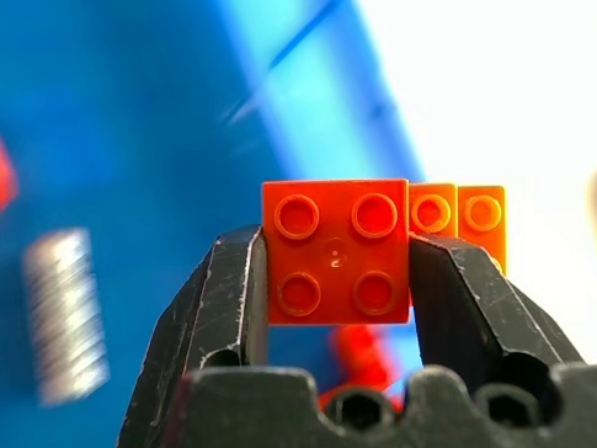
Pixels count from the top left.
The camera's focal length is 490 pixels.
**Question:** Which is the closer of the two, pixel (x=229, y=255) or pixel (x=81, y=330)?
**Answer:** Pixel (x=229, y=255)

**Question:** Figure out whether pixel (x=120, y=78) or pixel (x=21, y=244) is nearer the camera.
**Answer:** Pixel (x=21, y=244)

**Question:** the camera and pixel (x=75, y=91) less than 30 cm apart? Answer yes or no.
**Answer:** Yes

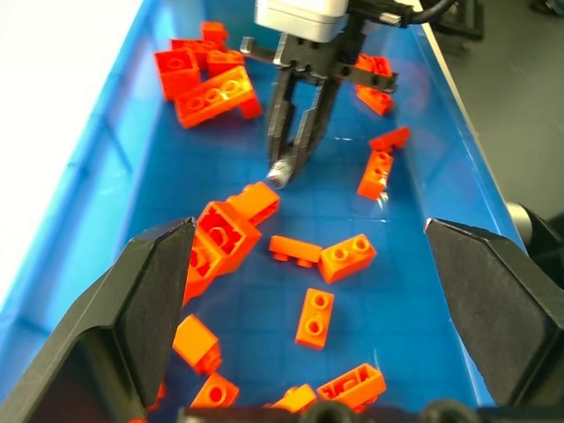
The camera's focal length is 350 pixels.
**Question:** Which is the closer of the two, pixel (x=187, y=348) or pixel (x=487, y=210)?
**Answer:** Pixel (x=187, y=348)

**Question:** Figure out whether pixel (x=135, y=48) or pixel (x=279, y=313) is nearer the camera.
**Answer:** Pixel (x=279, y=313)

**Question:** the camera and pixel (x=376, y=248) less than 13 cm apart? Answer yes or no.
**Answer:** No

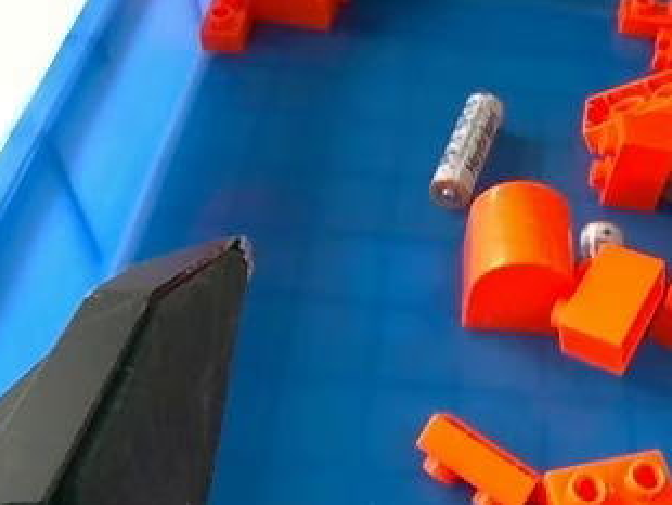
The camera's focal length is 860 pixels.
**Question:** Which is the closer of the two, pixel (x=291, y=105) or pixel (x=178, y=462)?
**Answer:** Pixel (x=178, y=462)

**Question:** Figure out whether pixel (x=89, y=40) or pixel (x=601, y=113) is nearer the camera.
**Answer:** Pixel (x=89, y=40)

**Question:** the camera and pixel (x=517, y=243) less than 50 cm apart? Answer yes or no.
**Answer:** Yes

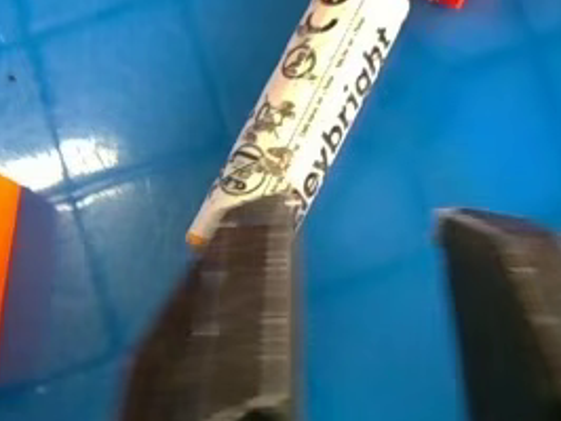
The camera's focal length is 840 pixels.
**Question:** Figure out whether pixel (x=342, y=264) or pixel (x=462, y=344) is nearer the camera.
**Answer:** Pixel (x=462, y=344)

**Question:** the camera and pixel (x=228, y=156) less than 20 cm apart? Answer yes or no.
**Answer:** Yes

